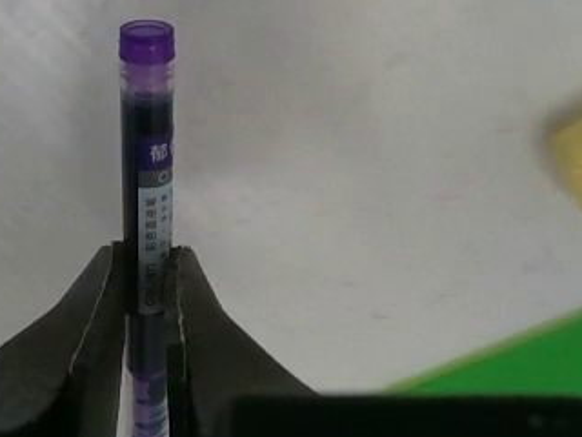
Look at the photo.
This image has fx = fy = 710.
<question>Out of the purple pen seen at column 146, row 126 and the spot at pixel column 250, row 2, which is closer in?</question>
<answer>The purple pen seen at column 146, row 126</answer>
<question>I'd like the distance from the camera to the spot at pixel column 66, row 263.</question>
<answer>172 mm</answer>
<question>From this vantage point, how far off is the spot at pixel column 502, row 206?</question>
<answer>177 mm</answer>
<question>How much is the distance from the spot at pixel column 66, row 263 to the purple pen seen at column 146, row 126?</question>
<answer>66 mm</answer>
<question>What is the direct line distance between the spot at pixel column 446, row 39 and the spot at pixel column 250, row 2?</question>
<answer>42 mm</answer>
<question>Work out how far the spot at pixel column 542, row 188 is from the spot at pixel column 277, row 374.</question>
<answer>111 mm</answer>
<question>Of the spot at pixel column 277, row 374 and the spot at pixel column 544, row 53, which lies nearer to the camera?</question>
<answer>The spot at pixel column 277, row 374</answer>
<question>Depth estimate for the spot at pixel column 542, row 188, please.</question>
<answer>175 mm</answer>
